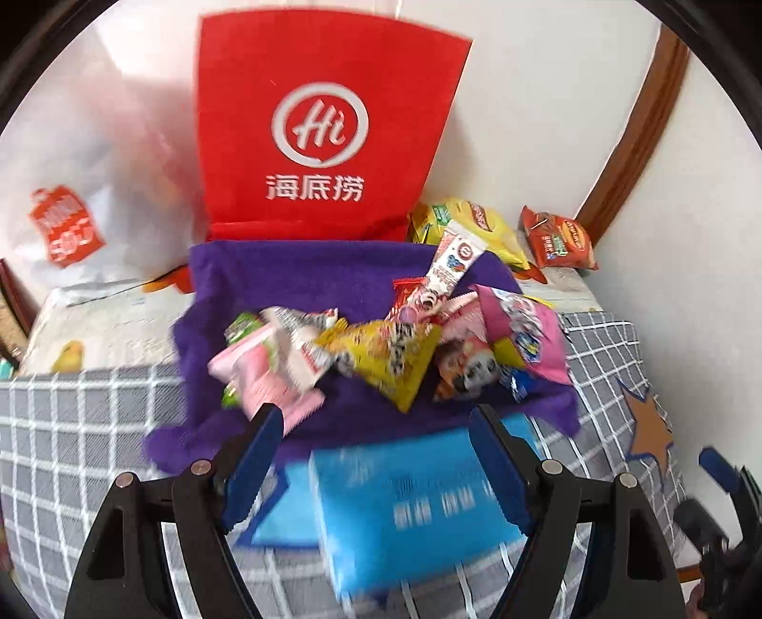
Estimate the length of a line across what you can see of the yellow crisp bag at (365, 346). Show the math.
Real size ≈ 8.2 cm
Edge pixels: (327, 330), (425, 371)
Size in pixels = √((425 − 327)² + (371 − 330)²) = 106 px
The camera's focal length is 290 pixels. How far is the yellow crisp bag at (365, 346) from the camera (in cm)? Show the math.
Distance from the camera = focal length × real size / size in pixels = 290 × 8.2 / 106 = 22.4 cm
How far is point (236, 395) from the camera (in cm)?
18.4
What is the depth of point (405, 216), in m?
0.307
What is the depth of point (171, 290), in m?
0.258
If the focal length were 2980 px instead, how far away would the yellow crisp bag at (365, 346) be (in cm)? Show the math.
Distance from the camera = focal length × real size / size in pixels = 2980 × 8.2 / 106 = 230.5 cm
